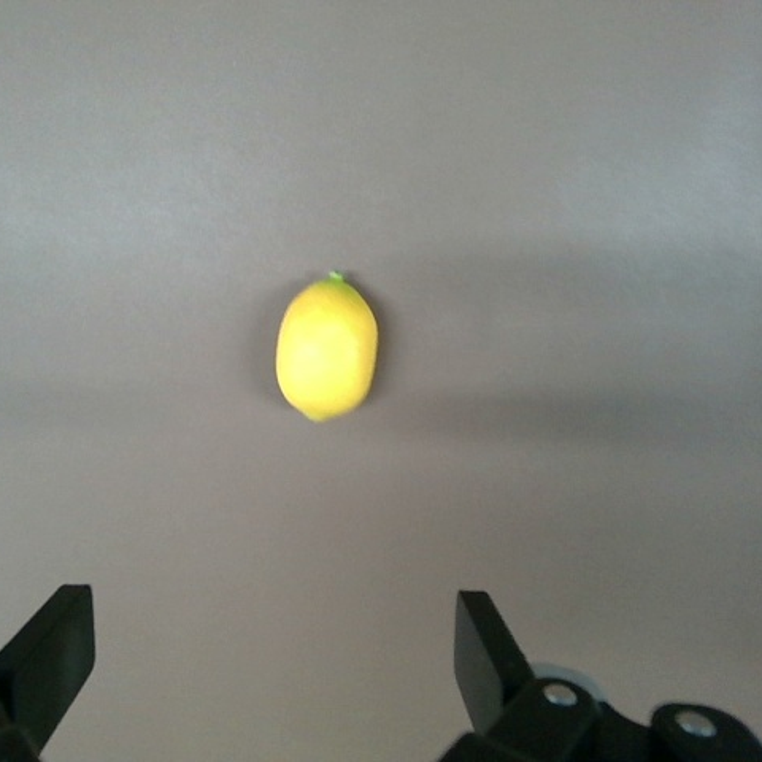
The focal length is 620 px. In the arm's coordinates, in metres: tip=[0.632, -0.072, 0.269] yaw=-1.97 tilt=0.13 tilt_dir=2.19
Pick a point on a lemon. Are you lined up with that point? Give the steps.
Lemon: at (326, 361)
Where the gripper would land: (322, 414)
Offset right in the image ≈ 0.004 m
Offset up in the image ≈ 0.037 m
Image right, in the arm's axes = (cos(yaw), sin(yaw)) = (cos(-1.97), sin(-1.97)) = (-0.389, -0.921)
Image up, in the arm's axes = (-sin(yaw), cos(yaw)) = (0.921, -0.389)
Move = offset right · image right + offset up · image up = 0.004 · (-0.389, -0.921) + 0.037 · (0.921, -0.389) = (0.033, -0.018) m
New position = tip + move = (0.632, -0.072) + (0.033, -0.018) = (0.665, -0.090) m
Distance to move = √(0.033² + (-0.018)²) = 0.038 m
Lined up (within 0.02 m)? 0.038 ≥ 0.02, so no
